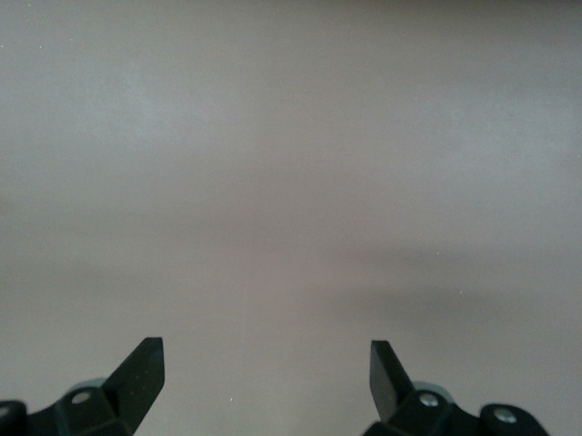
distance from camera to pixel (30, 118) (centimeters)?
52.3 cm

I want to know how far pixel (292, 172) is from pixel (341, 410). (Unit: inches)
16.5 in

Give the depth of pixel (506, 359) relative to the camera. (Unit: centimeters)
59.8 cm

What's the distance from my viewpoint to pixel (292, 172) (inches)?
21.4 in

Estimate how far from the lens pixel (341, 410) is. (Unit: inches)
23.9 in

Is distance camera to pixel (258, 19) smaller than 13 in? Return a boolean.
false

